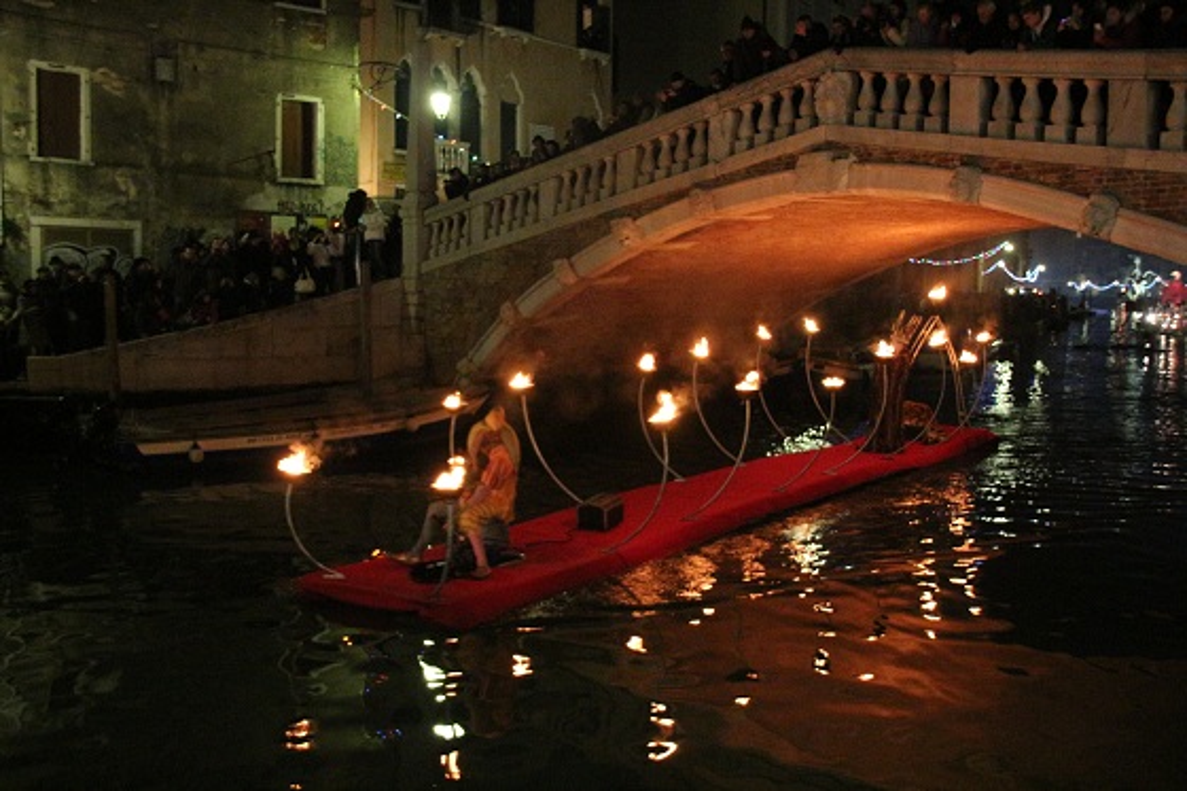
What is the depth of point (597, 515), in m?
9.438
